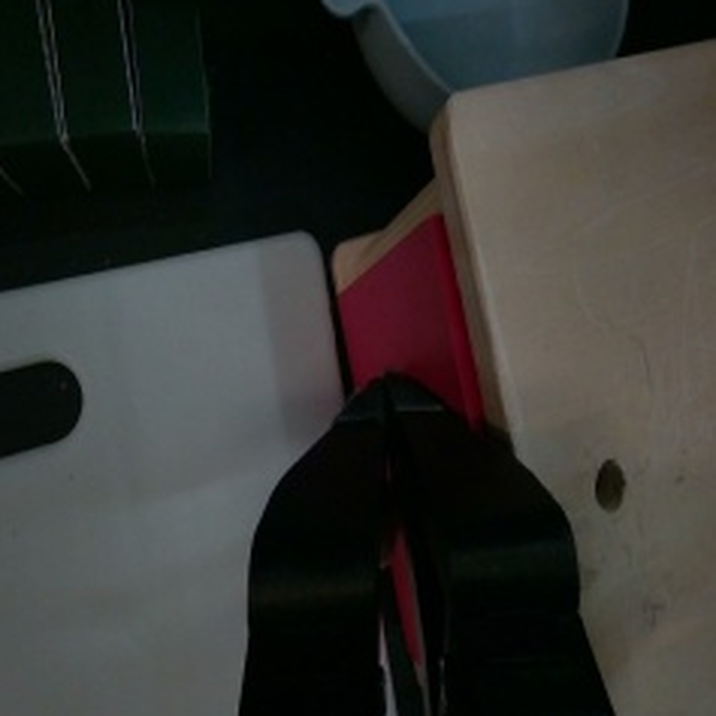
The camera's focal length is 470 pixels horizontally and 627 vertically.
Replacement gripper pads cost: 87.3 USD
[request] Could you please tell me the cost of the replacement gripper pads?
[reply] 87.3 USD
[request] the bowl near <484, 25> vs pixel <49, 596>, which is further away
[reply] bowl near <484, 25>
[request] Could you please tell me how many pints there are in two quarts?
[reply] 4 pints
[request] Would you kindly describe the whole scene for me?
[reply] A black gripper reaches into a dimly lit scene, with a white board with a dark slot on the left and a pale wooden board on the right. Between them is a red and wood-coloured piece. Behind are a blue-grey bowl-like container and a dark green object with pale lines, against a dark background.
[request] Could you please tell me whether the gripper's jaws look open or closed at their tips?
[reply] Closed, or nearly so
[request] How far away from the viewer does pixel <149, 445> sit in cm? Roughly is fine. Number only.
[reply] 19
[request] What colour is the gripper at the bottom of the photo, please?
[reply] Black
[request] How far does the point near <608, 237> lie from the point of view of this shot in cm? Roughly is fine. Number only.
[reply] 11
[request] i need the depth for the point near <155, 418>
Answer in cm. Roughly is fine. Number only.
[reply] 19
